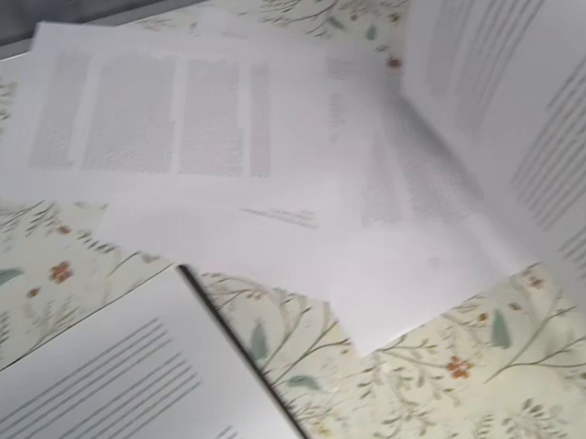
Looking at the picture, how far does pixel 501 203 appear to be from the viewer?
0.336 metres

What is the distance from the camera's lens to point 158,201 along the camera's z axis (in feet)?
1.337

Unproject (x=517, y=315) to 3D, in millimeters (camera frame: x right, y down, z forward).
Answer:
(186, 75, 383)

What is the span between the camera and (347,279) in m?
0.385

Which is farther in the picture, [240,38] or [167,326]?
[240,38]

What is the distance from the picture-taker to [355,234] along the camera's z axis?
16.15 inches

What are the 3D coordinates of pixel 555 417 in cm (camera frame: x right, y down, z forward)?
(19.7, 13.9, 33.9)

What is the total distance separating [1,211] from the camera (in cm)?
38.7

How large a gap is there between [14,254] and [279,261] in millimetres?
208

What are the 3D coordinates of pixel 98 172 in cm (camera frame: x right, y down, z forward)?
(-16.9, -3.6, 41.8)

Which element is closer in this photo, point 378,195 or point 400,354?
point 400,354

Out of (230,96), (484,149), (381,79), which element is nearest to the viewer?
(484,149)

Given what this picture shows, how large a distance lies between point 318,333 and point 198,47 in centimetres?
32.0

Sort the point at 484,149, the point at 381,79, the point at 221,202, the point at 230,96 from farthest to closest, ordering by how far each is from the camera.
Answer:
the point at 381,79 > the point at 230,96 > the point at 221,202 > the point at 484,149

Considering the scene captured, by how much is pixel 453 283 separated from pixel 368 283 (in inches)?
2.90

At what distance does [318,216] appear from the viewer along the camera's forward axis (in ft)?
1.366

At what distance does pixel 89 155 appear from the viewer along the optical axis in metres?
0.426

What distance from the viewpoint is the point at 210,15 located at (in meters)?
0.548

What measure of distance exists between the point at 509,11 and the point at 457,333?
0.703ft

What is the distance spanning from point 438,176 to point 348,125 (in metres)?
0.100

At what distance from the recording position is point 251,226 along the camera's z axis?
1.322 feet

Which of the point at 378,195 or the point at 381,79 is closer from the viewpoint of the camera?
the point at 378,195

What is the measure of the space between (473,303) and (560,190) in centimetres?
13.1
